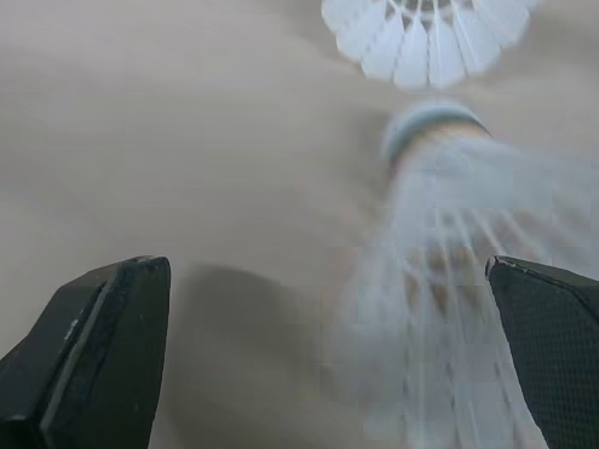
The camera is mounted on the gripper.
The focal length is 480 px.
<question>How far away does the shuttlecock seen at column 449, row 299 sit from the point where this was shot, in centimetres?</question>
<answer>10.8 centimetres</answer>
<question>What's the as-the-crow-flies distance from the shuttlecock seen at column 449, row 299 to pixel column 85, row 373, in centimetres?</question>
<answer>7.8 centimetres</answer>
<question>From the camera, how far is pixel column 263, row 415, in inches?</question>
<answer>3.5 inches</answer>
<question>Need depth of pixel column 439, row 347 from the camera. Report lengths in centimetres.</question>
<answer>10.1 centimetres</answer>
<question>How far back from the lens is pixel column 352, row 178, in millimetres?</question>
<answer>126 millimetres</answer>
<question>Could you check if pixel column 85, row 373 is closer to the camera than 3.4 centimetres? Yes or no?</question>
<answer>no</answer>
